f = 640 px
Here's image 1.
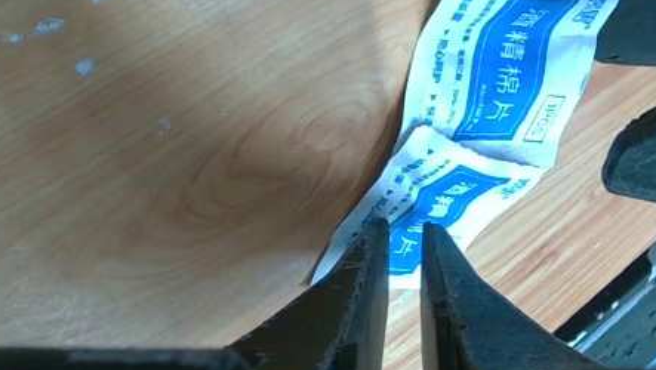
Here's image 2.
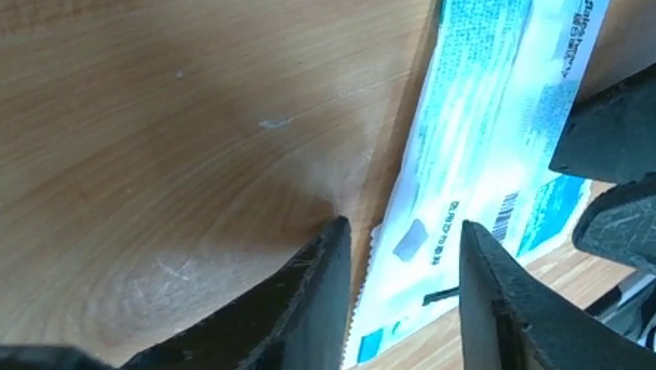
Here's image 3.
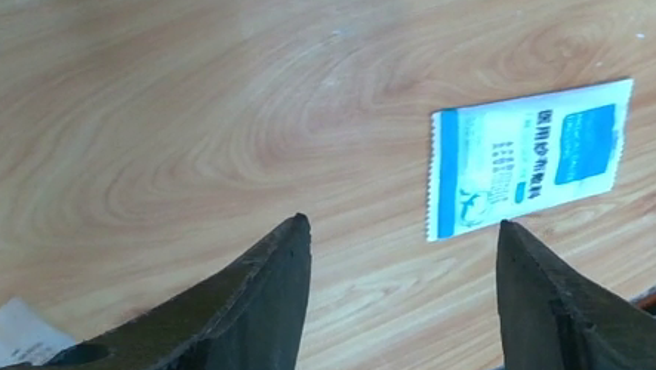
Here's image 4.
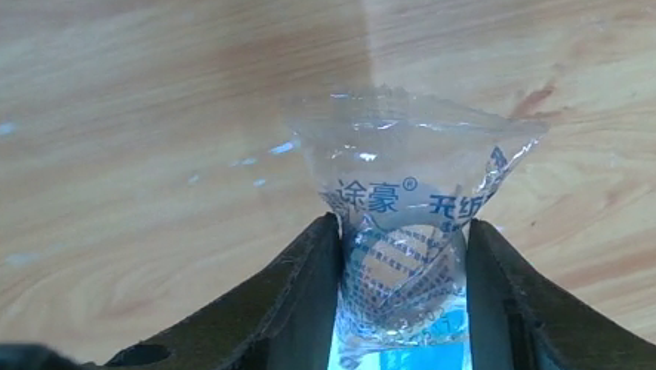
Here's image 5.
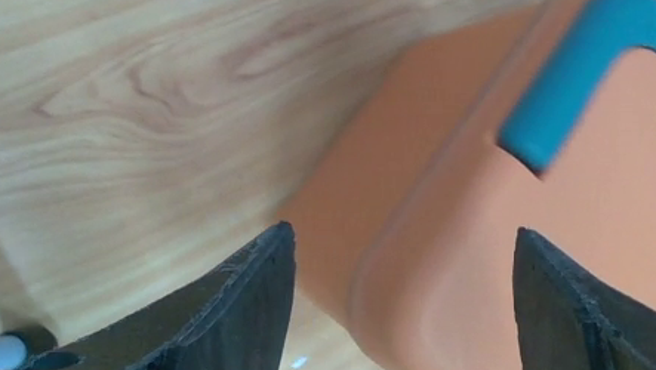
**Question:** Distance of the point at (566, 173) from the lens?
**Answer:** Roughly 0.191 m from the viewpoint.

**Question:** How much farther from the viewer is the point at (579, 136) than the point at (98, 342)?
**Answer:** Depth difference is 0.108 m.

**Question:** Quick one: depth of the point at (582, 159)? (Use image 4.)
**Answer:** 0.204 m, roughly.

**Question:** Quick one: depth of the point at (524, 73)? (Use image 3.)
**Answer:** Maybe 0.256 m.

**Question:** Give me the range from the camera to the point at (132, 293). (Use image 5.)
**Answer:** Depth: 0.305 m.

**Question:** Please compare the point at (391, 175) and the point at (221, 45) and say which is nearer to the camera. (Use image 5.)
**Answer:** The point at (391, 175) is closer to the camera.

